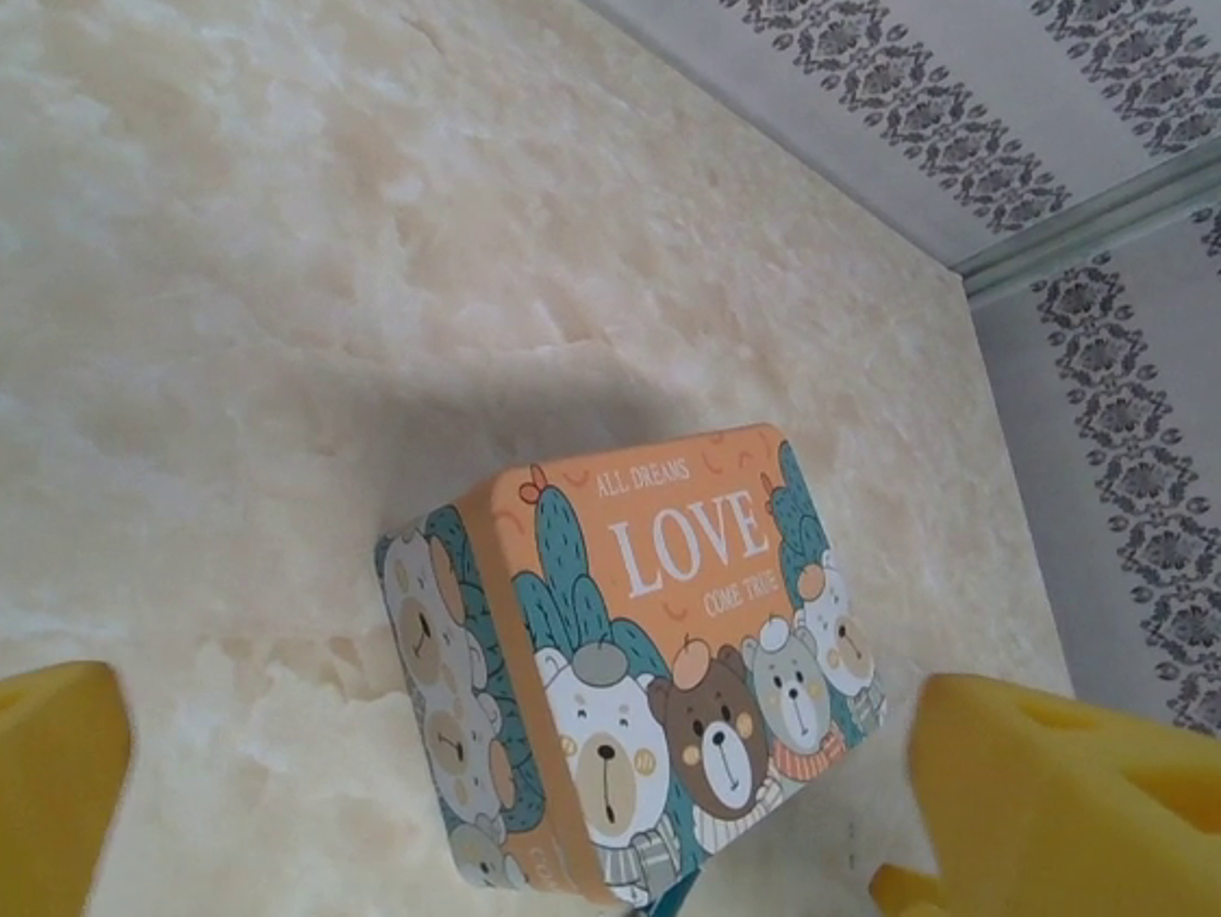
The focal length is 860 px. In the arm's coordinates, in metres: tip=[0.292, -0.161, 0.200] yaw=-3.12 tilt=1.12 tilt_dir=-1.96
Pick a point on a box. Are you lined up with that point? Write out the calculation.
Box: at (639, 661)
Spot straight below the gripper: (51, 805)
Error right in the image ≈ 0.142 m
Error up in the image ≈ 0.045 m
Image right, in the arm's axes = (cos(yaw), sin(yaw)) = (cos(-3.12), sin(-3.12)) = (-1.000, -0.022)
Image up, in the arm's axes = (-sin(yaw), cos(yaw)) = (0.022, -1.000)
Move = error right * image right + error up * image up = 0.142 * (-1.000, -0.022) + 0.045 * (0.022, -1.000) = (-0.141, -0.048) m
Target = tip + move = (0.292, -0.161) + (-0.141, -0.048) = (0.151, -0.209) m
Distance to move = sqrt((-0.141)^2 + (-0.048)^2) = 0.149 m
Lined up (within 0.02 m)? 0.149 >= 0.02, so no
